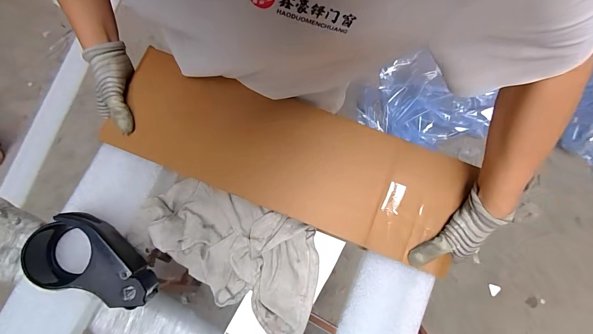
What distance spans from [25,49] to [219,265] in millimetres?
1813

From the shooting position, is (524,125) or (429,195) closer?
(524,125)

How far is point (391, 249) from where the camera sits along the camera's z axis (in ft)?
1.35

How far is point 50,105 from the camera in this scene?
1.38 m

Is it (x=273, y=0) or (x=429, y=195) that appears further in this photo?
(x=429, y=195)

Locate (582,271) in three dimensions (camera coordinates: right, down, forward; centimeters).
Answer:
(125.7, 46.1, 131.9)

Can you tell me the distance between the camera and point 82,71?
57.88 inches

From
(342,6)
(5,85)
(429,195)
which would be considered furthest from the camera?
(5,85)

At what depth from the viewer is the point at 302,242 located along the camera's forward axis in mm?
425

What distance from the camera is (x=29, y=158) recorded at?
130.5cm

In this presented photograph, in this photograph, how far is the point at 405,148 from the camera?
1.465 feet

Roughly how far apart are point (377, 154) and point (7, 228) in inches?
22.85

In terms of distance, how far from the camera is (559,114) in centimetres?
29.1

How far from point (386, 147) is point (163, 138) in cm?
32.9

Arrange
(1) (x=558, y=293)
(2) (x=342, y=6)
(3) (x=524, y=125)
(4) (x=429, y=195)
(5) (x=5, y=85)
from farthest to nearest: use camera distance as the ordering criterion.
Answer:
(5) (x=5, y=85)
(1) (x=558, y=293)
(4) (x=429, y=195)
(3) (x=524, y=125)
(2) (x=342, y=6)

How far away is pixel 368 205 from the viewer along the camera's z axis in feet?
1.38

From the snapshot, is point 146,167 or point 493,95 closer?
point 146,167

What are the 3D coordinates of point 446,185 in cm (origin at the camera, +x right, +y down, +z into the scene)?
(21.6, 2.7, 43.2)

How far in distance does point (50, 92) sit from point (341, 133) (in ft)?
5.16

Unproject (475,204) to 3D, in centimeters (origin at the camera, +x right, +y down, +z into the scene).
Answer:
(22.9, 4.7, 38.2)

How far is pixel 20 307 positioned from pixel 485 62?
24.14 inches

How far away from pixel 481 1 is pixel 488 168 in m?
0.23

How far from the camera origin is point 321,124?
0.44 meters
